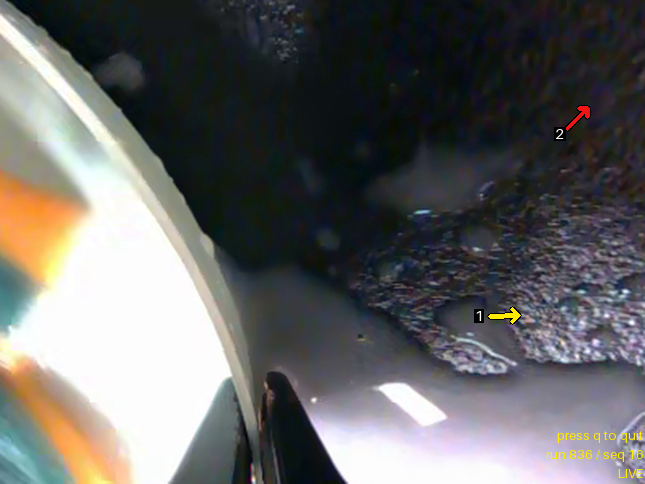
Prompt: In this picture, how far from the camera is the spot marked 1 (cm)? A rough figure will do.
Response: 9cm

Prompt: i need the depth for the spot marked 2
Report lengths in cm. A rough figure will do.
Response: 7cm

